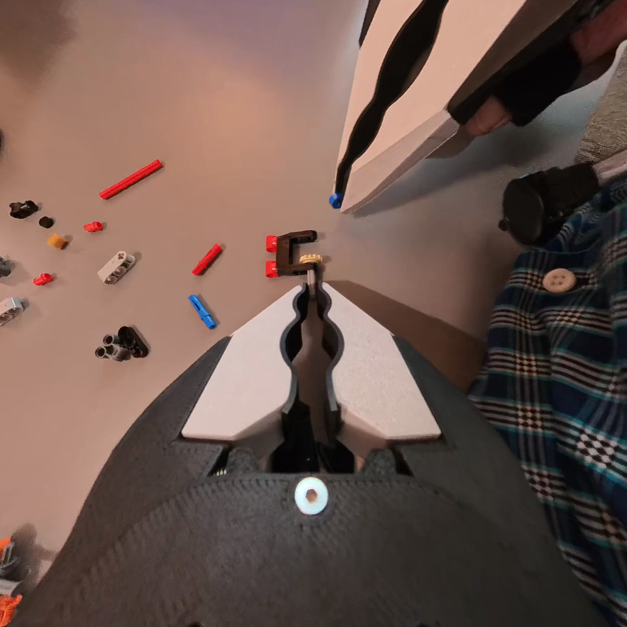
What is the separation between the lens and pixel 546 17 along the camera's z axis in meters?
0.07

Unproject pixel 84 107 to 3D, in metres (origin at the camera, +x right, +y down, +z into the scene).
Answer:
(-0.182, -0.163, 0.208)

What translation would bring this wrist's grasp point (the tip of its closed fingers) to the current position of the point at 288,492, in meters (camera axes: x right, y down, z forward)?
(-0.005, 0.049, -0.102)

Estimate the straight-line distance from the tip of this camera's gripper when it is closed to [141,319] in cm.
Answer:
11.0

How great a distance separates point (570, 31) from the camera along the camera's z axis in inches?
2.94

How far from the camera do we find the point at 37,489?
0.15m

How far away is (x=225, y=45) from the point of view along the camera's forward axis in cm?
20.5

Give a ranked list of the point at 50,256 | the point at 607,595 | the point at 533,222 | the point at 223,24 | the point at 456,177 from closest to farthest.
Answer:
the point at 607,595, the point at 533,222, the point at 456,177, the point at 50,256, the point at 223,24

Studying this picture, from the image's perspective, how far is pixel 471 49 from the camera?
0.282 ft

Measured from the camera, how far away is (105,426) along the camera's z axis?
0.497 ft

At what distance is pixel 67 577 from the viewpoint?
0.04 meters

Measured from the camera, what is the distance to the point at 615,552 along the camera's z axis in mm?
66

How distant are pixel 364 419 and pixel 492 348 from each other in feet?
0.26

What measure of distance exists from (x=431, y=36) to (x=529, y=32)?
0.158 ft

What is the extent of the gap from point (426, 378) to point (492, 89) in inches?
3.95

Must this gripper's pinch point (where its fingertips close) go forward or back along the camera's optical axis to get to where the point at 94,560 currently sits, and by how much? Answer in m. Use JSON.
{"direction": "back", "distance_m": 0.107}

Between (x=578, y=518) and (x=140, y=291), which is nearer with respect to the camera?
(x=578, y=518)

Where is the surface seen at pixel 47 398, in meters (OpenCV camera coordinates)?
(-0.161, 0.051, 0.160)

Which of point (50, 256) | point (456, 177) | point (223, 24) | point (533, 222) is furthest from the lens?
point (223, 24)

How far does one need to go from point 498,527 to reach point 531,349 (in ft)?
0.26

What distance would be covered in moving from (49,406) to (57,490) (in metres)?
0.05

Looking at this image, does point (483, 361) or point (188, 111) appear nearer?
point (483, 361)

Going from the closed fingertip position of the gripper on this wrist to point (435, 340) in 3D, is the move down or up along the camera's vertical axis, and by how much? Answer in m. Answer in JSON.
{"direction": "down", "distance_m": 0.030}

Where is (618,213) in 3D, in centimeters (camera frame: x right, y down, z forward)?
(10.0, -3.3, 8.6)

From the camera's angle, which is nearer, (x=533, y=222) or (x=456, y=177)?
(x=533, y=222)

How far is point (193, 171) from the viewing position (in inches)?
7.22

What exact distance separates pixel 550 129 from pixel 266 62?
197mm
